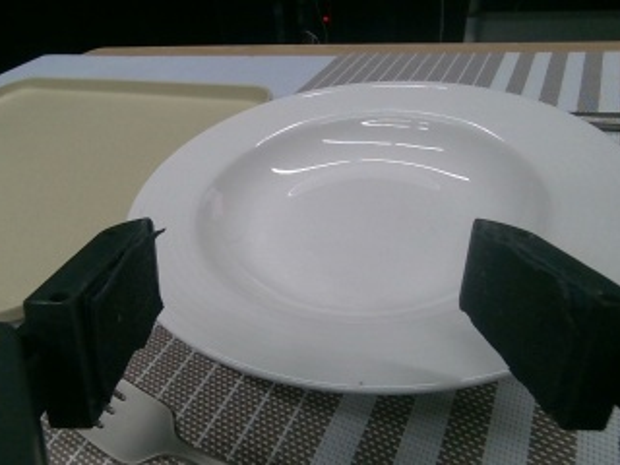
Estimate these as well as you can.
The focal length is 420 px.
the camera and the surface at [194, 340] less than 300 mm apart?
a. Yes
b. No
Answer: a
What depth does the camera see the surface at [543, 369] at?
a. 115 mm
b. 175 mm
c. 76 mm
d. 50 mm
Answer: c
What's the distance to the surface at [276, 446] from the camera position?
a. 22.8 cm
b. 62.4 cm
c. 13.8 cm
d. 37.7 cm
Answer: c
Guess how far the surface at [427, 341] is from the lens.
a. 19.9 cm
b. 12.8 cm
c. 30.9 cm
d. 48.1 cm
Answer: b
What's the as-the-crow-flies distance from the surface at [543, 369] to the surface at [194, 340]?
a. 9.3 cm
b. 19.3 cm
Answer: a
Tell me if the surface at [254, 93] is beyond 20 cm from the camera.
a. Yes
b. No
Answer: a
